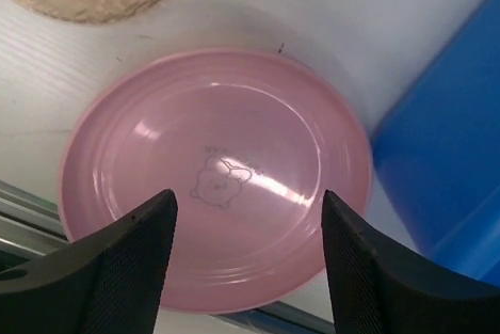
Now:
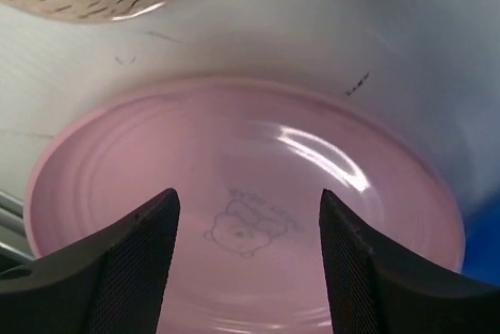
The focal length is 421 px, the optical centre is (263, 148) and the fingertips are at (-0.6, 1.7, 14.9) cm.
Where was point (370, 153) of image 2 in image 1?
[300, 95]
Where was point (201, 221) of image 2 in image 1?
[187, 181]
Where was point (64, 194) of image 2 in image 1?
[83, 180]
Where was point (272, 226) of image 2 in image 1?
[240, 174]
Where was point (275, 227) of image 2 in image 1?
[243, 174]
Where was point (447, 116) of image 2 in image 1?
[340, 65]
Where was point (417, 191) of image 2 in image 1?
[335, 120]
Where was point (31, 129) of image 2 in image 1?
[54, 127]
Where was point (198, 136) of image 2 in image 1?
[180, 105]
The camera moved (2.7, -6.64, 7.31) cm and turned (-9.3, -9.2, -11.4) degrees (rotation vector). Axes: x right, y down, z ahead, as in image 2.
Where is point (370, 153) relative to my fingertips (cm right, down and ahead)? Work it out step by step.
Same point in image 1: (300, 95)
Lens distortion: small
Corrected for the turn = (300, 95) rotated by (9.3, 9.2, 11.4) degrees = (389, 37)
Disparity in y = 37 - 153 = -116 px
Pixels from centre = 37 - 148 = -111 px
Depth = (focal length * move down - pixels from centre * move ahead) / disparity = (421 * (-6.64) - (-111) * 7.31) / (-116) = (-2795.44 - (-811.41)) / (-116) = -1984.03 / (-116) = 17.1 cm
Right of the camera = (x - centre x) * depth / focal length = (370 - 263) * 17.1 / 421 = 4.3 cm
Down from the camera = (y - centre y) * depth / focal length = (153 - 148) * 17.1 / 421 = 0.2 cm
Offset = (right, down, depth) - fingertips = (4.3, 0.2, 17.1) - (-0.6, 1.7, 14.9) = (4.9, -1.5, 2.2) cm
If I closed now, would that point be between the fingertips? no
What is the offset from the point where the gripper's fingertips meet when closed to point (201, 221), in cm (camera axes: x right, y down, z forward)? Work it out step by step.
Same point in image 1: (187, 181)
Lens distortion: small
Corrected for the turn = (187, 181) rotated by (9.3, 9.2, 11.4) degrees = (257, 104)
Disparity in y = 104 - 221 = -117 px
Pixels from centre = 104 - 148 = -44 px
Depth = (focal length * move down - pixels from centre * move ahead) / disparity = (421 * (-6.64) - (-44) * 7.31) / (-117) = (-2795.44 - (-321.64)) / (-117) = -2473.8 / (-117) = 21.1 cm
Right of the camera = (x - centre x) * depth / focal length = (201 - 263) * 21.1 / 421 = -3.1 cm
Down from the camera = (y - centre y) * depth / focal length = (221 - 148) * 21.1 / 421 = 3.7 cm
Offset = (right, down, depth) - fingertips = (-3.1, 3.7, 21.1) - (-0.6, 1.7, 14.9) = (-2.5, 2.0, 6.2) cm
If I closed now, would that point be between the fingertips? no
